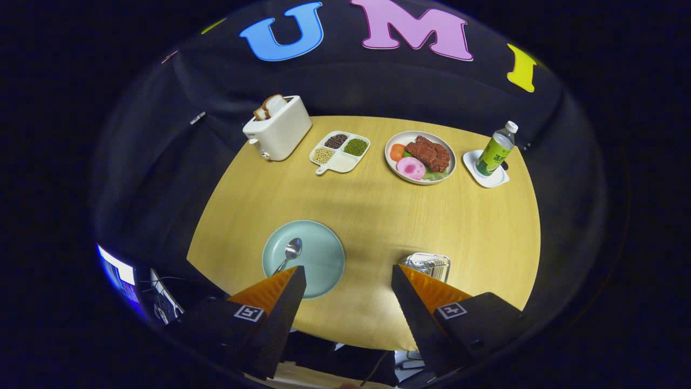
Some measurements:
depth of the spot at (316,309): 0.318m
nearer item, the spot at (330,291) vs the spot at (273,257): The spot at (330,291)
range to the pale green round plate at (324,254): 0.382m
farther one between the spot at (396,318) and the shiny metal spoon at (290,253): The shiny metal spoon at (290,253)
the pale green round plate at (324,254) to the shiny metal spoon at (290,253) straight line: 0.084m
